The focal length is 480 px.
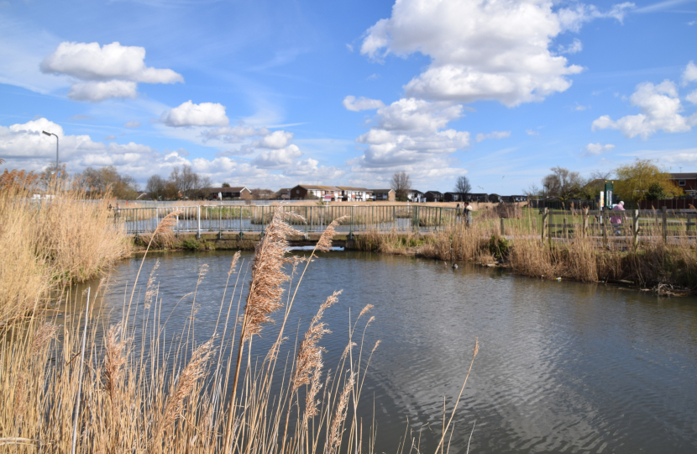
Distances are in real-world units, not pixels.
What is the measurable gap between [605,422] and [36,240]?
10050mm

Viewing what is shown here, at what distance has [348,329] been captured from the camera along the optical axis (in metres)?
7.61

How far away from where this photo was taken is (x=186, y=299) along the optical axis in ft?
31.9

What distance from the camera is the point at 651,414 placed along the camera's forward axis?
15.7ft

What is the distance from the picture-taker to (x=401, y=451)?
405cm

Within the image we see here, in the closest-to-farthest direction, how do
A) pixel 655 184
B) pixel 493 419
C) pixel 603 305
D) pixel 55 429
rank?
pixel 55 429 < pixel 493 419 < pixel 603 305 < pixel 655 184

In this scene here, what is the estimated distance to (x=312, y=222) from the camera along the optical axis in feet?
77.2

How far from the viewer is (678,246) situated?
35.3 ft

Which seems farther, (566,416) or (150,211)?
(150,211)

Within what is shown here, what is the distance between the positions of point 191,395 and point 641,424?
4217 millimetres

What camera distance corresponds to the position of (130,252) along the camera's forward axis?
16.1 meters

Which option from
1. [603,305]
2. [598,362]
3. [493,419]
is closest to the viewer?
[493,419]

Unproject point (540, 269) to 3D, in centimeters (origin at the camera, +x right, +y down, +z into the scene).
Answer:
(516, 114, 1280)

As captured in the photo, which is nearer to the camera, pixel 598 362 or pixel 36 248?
pixel 598 362

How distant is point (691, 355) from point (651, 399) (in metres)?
1.98

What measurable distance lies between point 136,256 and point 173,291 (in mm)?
8018

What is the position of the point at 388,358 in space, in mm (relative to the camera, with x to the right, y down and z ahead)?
(525, 1728, 6266)

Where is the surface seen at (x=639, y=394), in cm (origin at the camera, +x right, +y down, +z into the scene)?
(318, 183, 521)

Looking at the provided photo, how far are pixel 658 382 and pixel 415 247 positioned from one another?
509 inches

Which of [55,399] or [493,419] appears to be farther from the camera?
[493,419]

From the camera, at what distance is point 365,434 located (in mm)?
4480

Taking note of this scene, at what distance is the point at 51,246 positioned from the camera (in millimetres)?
9867

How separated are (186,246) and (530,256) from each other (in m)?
13.0
